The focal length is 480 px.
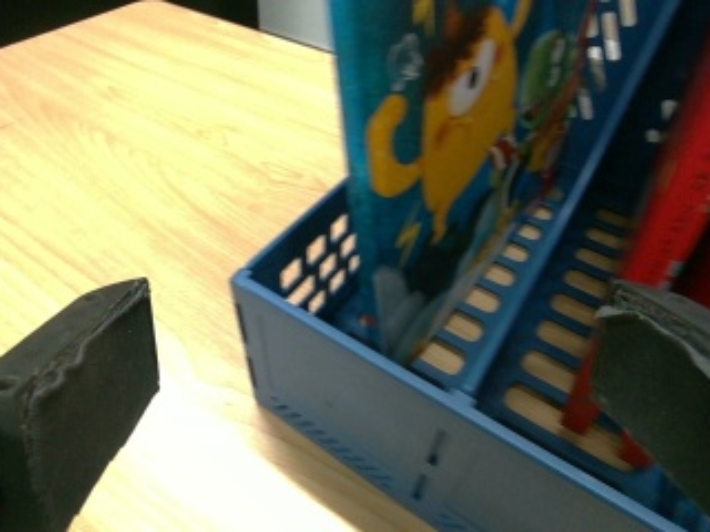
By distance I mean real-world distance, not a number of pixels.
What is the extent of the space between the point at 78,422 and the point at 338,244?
162mm

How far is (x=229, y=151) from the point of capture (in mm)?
369

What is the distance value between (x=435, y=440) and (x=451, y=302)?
0.116m

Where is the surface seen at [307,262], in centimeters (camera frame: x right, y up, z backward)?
(-2.0, 0.1, -20.3)

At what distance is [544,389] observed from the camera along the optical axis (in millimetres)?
234

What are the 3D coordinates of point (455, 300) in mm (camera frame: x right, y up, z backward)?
(53, -18, -260)

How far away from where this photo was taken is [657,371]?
0.254ft

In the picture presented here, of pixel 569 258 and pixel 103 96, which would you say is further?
pixel 103 96

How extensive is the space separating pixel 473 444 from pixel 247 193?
0.811 feet

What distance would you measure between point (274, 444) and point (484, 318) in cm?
12.8

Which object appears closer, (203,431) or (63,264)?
(203,431)

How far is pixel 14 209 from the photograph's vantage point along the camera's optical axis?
1.026 feet

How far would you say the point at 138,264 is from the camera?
0.933ft

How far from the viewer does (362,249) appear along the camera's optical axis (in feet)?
0.567

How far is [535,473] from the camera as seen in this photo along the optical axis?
5.03 inches

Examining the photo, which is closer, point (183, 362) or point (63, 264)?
point (183, 362)

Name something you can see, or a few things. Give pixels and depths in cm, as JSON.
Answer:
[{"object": "cartoon-covered book", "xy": [429, 142], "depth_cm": 17.6}]

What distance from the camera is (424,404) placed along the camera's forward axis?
0.456 ft
